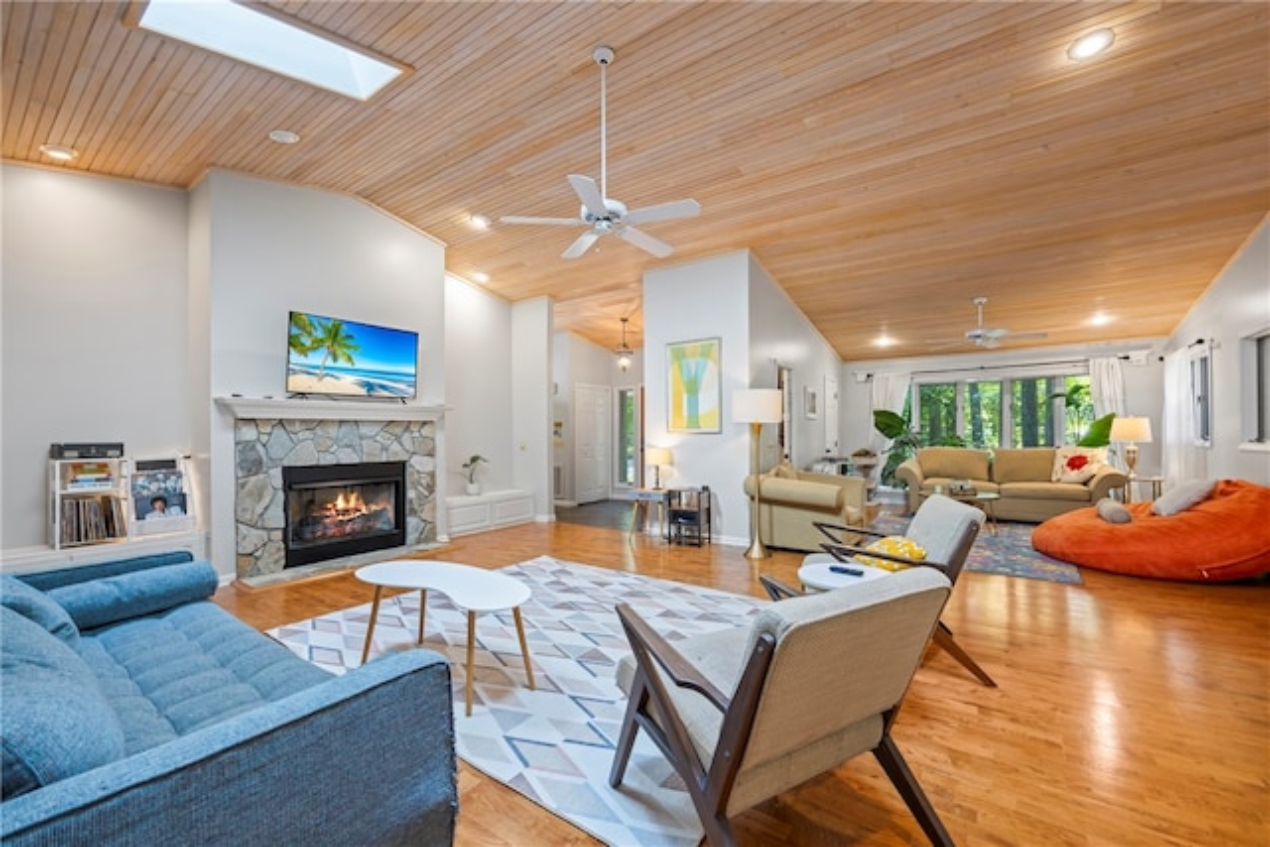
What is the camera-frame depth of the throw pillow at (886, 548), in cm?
287.5
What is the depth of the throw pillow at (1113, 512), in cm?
493.8
